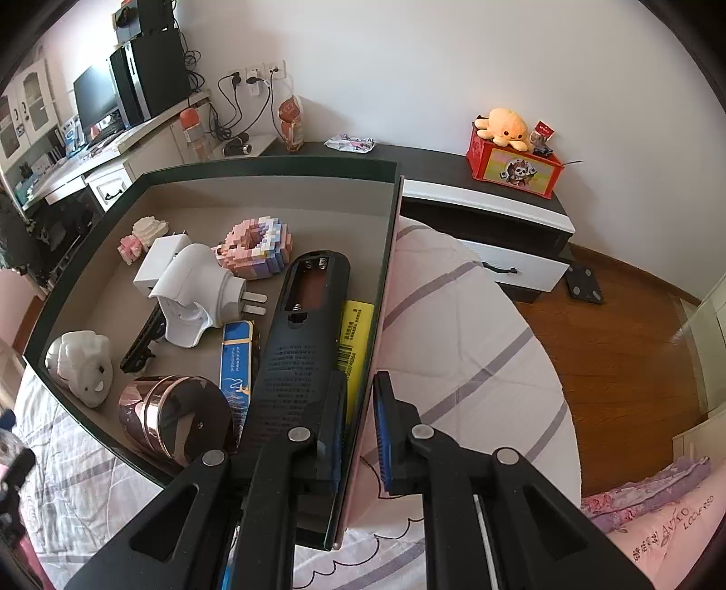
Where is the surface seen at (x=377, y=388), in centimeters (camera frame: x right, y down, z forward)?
(0.7, 2.9, 10.2)

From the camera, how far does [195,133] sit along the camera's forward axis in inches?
28.88

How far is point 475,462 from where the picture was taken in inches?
2.60

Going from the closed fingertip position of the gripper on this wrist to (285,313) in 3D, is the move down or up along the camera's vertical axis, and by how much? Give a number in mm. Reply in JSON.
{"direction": "up", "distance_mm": 35}

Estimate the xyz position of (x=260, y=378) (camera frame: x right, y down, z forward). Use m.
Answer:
(-0.049, 0.034, 0.132)

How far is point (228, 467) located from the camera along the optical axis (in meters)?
0.063

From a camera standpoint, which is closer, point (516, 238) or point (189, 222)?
point (189, 222)

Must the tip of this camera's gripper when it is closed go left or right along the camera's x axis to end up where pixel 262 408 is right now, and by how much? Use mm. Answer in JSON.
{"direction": "left", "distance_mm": 46}

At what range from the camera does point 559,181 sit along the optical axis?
0.914 m

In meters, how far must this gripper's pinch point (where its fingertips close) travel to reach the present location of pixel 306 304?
0.058

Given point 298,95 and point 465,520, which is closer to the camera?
point 465,520

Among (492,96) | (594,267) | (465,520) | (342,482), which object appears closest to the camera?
(465,520)

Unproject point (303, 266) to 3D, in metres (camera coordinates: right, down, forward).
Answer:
(-0.036, -0.029, 0.180)

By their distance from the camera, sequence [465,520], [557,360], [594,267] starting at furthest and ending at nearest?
1. [594,267]
2. [557,360]
3. [465,520]

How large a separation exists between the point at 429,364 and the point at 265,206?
0.649ft

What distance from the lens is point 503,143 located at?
27.29 inches

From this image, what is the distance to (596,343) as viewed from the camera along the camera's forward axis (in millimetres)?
931

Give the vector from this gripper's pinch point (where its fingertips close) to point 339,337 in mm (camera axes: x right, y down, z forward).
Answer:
(-11, -22, 20)

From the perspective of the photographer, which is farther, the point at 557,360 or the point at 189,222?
the point at 557,360

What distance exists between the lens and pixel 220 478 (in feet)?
0.186

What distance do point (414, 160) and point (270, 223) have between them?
2.934 feet

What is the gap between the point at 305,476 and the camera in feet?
0.206

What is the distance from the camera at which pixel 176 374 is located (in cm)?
15.3

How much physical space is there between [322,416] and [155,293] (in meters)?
0.116

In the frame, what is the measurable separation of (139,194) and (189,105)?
966mm

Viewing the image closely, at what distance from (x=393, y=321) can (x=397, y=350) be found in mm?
20

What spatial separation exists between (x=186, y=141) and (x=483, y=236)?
3.793 feet
